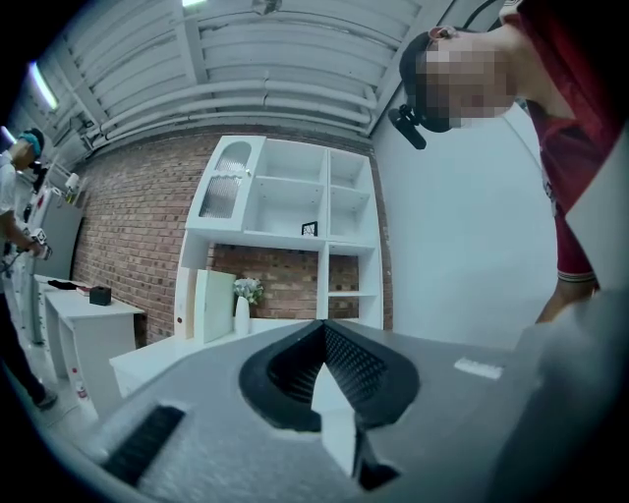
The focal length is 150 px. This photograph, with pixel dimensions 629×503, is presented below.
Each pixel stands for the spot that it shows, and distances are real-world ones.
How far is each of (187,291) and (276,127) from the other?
160.5 cm

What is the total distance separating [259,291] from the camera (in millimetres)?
794

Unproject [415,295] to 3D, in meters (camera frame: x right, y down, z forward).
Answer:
(0.647, 0.295, 0.856)

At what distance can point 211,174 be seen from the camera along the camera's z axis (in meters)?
0.657

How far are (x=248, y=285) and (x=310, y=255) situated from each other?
0.434 meters

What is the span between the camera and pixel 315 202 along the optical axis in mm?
961

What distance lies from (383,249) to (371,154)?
3.454 ft

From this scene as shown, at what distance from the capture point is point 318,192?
2.795 feet

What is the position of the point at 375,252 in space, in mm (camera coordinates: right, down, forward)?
(315, 13, 764)

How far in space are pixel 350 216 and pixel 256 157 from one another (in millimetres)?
716

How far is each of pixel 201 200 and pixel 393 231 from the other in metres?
1.302

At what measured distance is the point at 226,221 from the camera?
620mm

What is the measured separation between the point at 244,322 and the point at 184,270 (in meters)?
0.396

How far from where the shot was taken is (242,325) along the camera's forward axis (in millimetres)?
689

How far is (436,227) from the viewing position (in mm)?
742

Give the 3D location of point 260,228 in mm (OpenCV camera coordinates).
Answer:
(-354, -140, 898)

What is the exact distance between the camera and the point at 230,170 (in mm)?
684

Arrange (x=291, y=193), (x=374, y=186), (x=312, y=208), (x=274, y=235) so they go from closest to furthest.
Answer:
1. (x=274, y=235)
2. (x=291, y=193)
3. (x=312, y=208)
4. (x=374, y=186)

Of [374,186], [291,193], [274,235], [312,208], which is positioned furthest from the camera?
[374,186]

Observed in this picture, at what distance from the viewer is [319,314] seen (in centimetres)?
72.6

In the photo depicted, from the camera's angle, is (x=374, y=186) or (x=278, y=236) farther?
(x=374, y=186)

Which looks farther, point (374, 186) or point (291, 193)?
point (374, 186)
